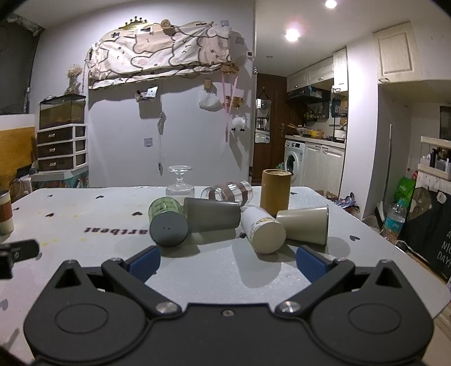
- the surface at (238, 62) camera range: 110.3 centimeters.
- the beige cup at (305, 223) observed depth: 36.3 centimeters.
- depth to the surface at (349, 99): 158.2 centimeters.
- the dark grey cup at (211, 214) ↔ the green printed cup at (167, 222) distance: 8.8 centimeters.
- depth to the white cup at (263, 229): 33.4 centimeters.
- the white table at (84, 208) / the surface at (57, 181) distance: 70.6 centimeters.
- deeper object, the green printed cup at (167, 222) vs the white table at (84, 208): The white table.
